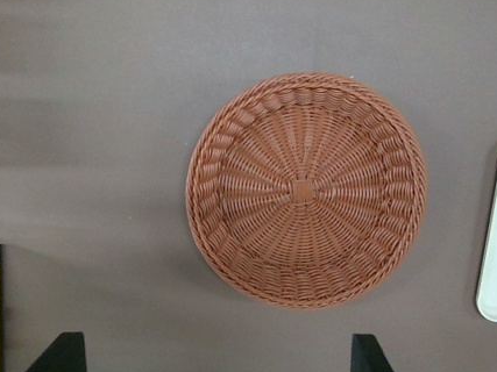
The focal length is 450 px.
Prompt: What lateral offset do the fingertips have to make up to be aligned with the reddish-brown woven basket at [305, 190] in cm? Format: JSON Positive means left.
Response: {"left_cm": -7.9}

Prompt: How much reach is still needed along the approach axis to get level with the reddish-brown woven basket in cm? Format: JSON
Response: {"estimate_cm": 42.8}

